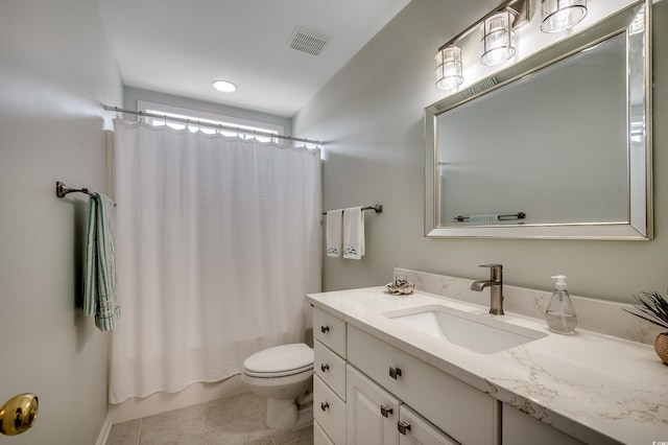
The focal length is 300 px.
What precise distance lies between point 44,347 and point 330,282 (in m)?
1.77

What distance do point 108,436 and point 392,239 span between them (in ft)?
6.80

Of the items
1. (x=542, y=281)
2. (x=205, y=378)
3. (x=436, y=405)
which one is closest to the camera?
(x=436, y=405)

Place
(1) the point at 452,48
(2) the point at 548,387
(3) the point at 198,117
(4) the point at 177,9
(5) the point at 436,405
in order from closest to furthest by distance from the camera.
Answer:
(2) the point at 548,387
(5) the point at 436,405
(1) the point at 452,48
(4) the point at 177,9
(3) the point at 198,117

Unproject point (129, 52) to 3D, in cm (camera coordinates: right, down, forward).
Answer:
(-144, -119, 209)

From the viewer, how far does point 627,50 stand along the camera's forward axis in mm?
854

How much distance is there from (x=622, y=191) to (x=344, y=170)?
164cm

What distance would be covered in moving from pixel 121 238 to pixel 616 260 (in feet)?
7.94

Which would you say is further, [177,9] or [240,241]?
[240,241]

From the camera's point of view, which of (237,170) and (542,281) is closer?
(542,281)

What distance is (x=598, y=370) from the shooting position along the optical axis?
649mm

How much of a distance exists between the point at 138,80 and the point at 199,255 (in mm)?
1592

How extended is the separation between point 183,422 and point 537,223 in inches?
90.5

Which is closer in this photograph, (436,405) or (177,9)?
(436,405)

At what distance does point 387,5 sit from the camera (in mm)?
1681

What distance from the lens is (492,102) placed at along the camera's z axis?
1240 mm

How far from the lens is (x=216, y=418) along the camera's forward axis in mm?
1961

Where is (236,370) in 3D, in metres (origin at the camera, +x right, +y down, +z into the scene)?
(-0.74, 1.11, 2.24)

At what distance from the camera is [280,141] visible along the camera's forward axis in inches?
114

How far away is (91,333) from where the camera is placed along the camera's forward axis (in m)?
1.49

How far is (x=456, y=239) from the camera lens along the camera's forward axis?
4.50ft

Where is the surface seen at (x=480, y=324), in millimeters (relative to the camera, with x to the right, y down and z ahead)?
(531, 368, 1076)

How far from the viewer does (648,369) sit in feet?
2.14
